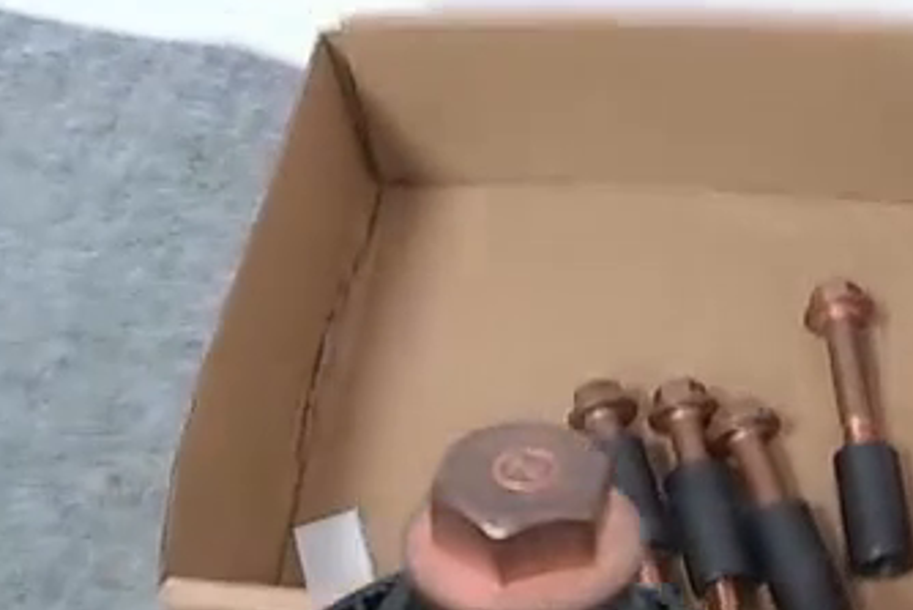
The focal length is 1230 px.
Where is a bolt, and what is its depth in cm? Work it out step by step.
Pixel: (837, 313)
Edges: (836, 280), (843, 430)
Apparent span = √((843 − 836)² + (430 − 280)²) = 150 px
Physical span ≈ 4.6 cm
Depth = focal length × physical span ÷ apparent span = 1230 × 4.6 ÷ 150 = 37.7 cm
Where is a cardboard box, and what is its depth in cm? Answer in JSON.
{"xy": [515, 209], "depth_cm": 40.7}
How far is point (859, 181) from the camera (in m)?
0.392
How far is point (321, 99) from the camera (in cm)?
36.6
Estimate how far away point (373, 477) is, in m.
0.357
